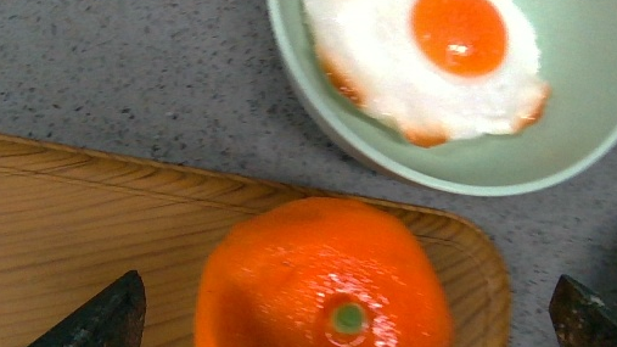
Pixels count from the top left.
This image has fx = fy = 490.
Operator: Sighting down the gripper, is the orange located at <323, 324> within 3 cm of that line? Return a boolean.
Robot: true
